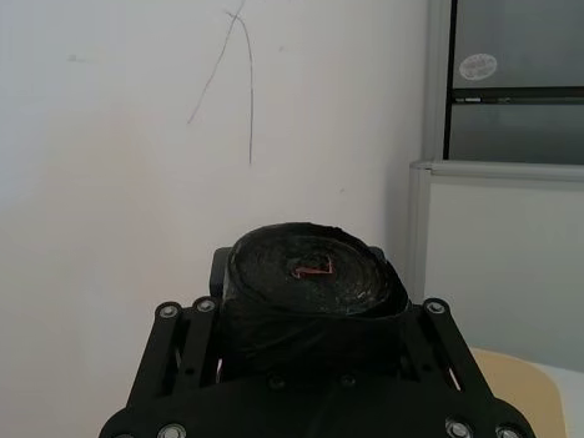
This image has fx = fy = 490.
For pixel (476, 25) versus pixel (6, 14), closer to the camera is pixel (6, 14).
The 3D distance between pixel (361, 40) and pixel (293, 179) comes to 285 mm.
In this image, the depth of pixel (418, 268) is roughly 1030 mm.
The depth of pixel (484, 200) is 949 mm.
